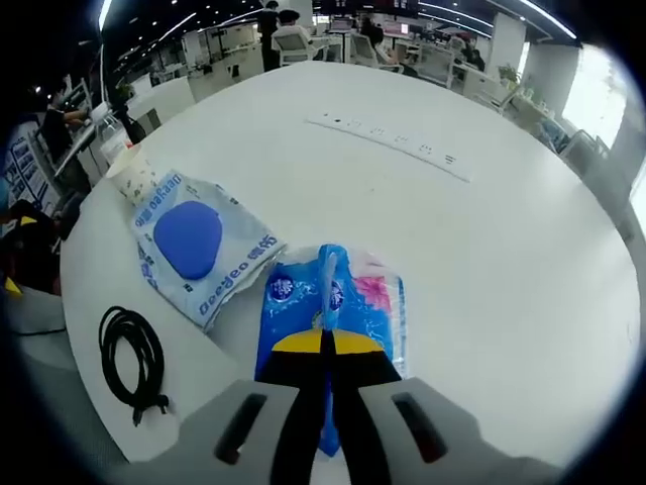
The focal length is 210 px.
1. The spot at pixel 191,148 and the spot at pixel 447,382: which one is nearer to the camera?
spot at pixel 447,382
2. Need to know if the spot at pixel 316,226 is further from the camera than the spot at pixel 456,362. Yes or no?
Yes.
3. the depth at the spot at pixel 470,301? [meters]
0.164
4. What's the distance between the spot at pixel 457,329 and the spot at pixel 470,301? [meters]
0.033
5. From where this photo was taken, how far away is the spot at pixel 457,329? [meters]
0.150
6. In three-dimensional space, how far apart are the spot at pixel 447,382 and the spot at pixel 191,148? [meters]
0.500
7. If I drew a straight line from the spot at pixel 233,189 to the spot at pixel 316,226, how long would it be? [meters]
0.123
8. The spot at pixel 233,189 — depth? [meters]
0.247
